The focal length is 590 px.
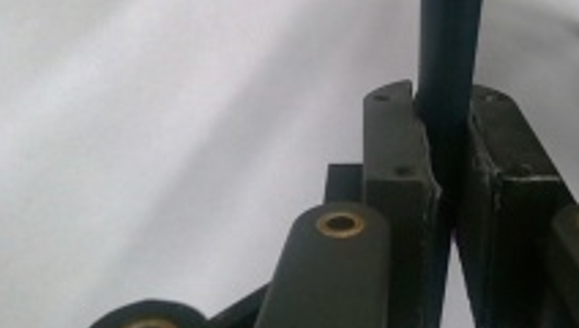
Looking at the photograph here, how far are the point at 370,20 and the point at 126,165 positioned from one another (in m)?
0.116

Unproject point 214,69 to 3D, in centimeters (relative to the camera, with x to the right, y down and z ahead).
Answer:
(-2.3, -3.0, 19.4)

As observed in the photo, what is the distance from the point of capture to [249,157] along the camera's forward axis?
185mm

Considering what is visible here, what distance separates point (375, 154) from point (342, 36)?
14.8 cm

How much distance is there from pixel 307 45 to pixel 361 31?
2.8cm

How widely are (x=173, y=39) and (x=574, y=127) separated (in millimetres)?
184

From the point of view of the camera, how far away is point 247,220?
0.176 metres

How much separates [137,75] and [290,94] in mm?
49

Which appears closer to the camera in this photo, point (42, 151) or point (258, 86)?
point (42, 151)

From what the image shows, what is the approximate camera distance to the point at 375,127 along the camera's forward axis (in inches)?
3.62

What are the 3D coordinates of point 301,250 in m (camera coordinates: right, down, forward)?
(0.002, 0.010, 0.070)

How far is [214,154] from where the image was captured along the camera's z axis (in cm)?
18.1

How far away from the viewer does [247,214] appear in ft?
0.578

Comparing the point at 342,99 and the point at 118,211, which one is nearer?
the point at 118,211

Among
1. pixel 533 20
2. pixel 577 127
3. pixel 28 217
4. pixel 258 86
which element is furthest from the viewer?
pixel 533 20

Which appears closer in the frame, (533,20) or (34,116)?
(34,116)

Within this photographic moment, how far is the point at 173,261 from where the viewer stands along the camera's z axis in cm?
16.2

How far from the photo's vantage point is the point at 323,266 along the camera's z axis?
0.067 m

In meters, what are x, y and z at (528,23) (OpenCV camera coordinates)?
(0.120, -0.071, 0.283)

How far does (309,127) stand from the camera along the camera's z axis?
199 millimetres

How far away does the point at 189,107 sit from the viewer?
0.185 meters

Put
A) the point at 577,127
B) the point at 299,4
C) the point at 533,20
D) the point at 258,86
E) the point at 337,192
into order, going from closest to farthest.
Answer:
1. the point at 337,192
2. the point at 258,86
3. the point at 299,4
4. the point at 577,127
5. the point at 533,20

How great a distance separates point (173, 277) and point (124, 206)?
2.3 centimetres
